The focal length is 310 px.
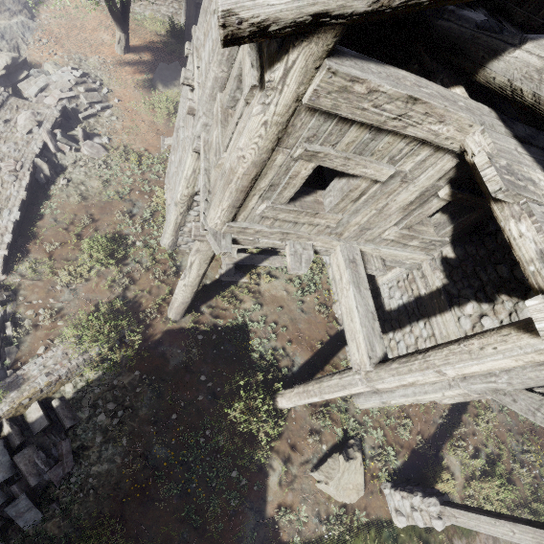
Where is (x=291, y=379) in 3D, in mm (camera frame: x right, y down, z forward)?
(502, 2856, 8172)

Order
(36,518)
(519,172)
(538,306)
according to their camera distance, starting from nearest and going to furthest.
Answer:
(538,306)
(519,172)
(36,518)

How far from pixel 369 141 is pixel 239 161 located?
61.6 inches

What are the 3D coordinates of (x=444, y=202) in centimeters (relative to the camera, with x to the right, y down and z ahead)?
(268, -108, 489)

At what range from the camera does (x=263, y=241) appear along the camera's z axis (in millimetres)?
5331

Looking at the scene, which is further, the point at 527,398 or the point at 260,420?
the point at 260,420

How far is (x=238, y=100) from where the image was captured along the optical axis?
15.7 feet

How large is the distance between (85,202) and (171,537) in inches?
363

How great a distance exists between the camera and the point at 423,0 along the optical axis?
7.63 ft

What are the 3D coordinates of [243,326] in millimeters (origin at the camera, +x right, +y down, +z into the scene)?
(-806, 1509, 8530)

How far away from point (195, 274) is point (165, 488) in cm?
468

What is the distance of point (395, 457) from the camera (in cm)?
799

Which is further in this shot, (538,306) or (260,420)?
(260,420)

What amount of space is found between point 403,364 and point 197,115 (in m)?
5.43

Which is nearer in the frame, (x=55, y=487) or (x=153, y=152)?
(x=55, y=487)

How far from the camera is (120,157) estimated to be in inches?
428

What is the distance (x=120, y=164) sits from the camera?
10.7m

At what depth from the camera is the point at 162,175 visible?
1092 centimetres

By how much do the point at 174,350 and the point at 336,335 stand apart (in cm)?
460

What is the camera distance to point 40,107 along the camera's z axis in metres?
10.6

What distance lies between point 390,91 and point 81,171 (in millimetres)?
10564

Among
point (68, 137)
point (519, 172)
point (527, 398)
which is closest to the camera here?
point (519, 172)

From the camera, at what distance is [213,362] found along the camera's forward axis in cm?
782
